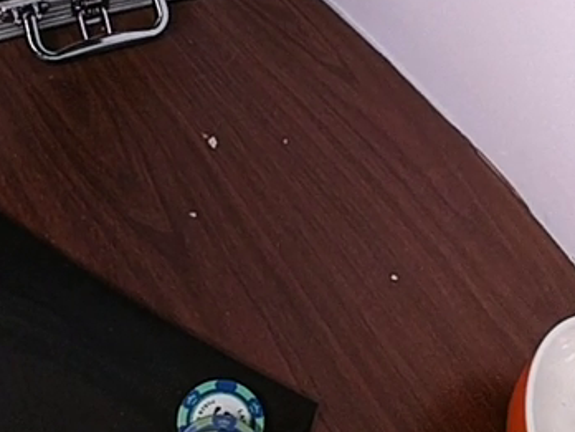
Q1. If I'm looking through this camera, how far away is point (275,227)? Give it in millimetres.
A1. 325 millimetres.

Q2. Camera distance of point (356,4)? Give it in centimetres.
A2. 45.5 centimetres.

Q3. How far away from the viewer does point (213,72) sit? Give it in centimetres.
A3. 37.9 centimetres.

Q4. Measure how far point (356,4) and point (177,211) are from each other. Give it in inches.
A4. 10.2 inches.

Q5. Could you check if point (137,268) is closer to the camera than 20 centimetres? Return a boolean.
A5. False

